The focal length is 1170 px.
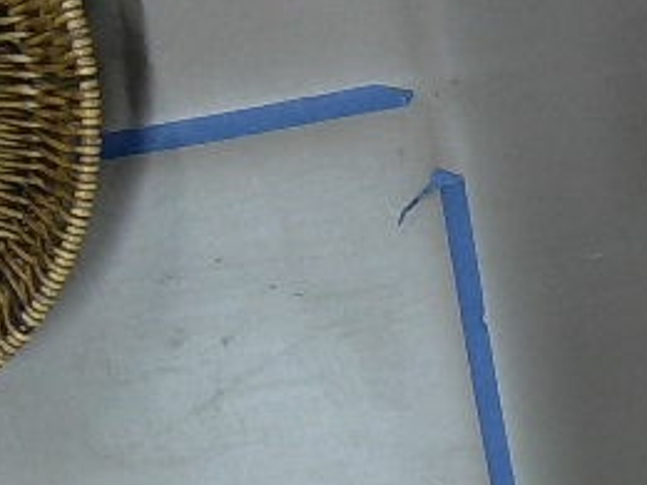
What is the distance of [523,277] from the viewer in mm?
450

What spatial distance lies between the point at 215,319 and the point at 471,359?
10.3cm

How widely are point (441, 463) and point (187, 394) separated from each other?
10.6 centimetres

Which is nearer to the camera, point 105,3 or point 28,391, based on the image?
point 105,3

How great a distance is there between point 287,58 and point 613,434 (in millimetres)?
194

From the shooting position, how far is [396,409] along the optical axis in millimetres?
466

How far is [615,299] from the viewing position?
0.446 meters

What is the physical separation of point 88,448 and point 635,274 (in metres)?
0.233

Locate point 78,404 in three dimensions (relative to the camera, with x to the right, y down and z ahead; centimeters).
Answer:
(-9.9, 6.6, 48.4)

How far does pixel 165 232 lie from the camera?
46.7 centimetres

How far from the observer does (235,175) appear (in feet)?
1.507

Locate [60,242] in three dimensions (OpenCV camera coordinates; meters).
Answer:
(-0.094, 0.001, 0.439)

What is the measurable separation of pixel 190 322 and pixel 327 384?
0.194 ft

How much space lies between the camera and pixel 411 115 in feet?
1.465

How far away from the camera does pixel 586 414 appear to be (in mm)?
455

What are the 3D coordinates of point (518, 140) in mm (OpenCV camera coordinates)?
(74, -39, 442)

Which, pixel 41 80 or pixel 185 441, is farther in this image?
pixel 185 441

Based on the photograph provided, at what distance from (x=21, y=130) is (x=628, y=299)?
0.241m

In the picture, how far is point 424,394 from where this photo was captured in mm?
464

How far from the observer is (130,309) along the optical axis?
474 mm
